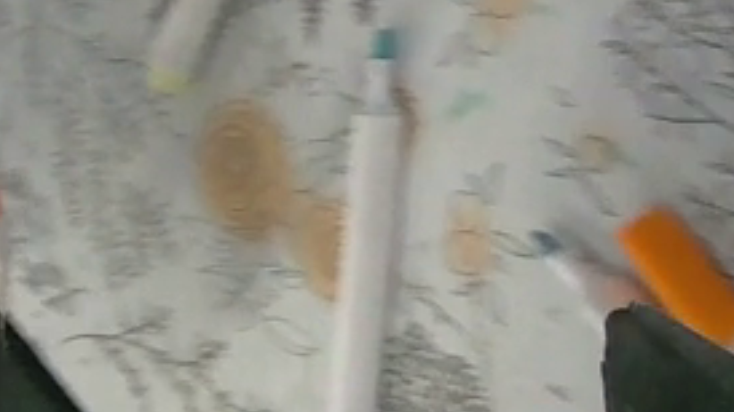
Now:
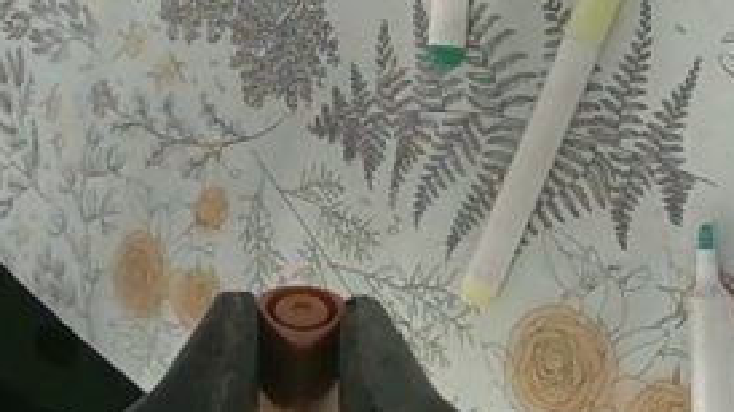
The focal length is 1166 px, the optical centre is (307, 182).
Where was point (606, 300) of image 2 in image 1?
[290, 102]
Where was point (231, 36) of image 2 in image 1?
out of view
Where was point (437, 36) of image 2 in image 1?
out of view
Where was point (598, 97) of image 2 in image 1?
out of view
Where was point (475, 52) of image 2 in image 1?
out of view
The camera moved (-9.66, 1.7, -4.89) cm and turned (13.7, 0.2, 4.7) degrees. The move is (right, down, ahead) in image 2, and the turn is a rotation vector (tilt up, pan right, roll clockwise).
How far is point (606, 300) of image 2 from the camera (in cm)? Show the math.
Match in image 1: (290, 102)
Lens distortion: small
With the camera's turn undone = (290, 102) rotated by (-13.7, -0.2, -4.7) degrees = (291, 384)
Disparity in x = 291 − 606 = -315 px
Pixels from centre = 291 − 307 = -16 px
Depth = (focal length × move right − pixels from centre × move ahead) ÷ disparity = (1166 × (-9.66) − (-16) × (-4.89)) ÷ (-315) = (-11263.56 − 78.24) ÷ (-315) = -11341.8 ÷ (-315) = 36.0 cm
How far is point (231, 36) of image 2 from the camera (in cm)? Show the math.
Match in image 1: out of view, so can't triangulate
Depth by eye ≈ 48.3 cm
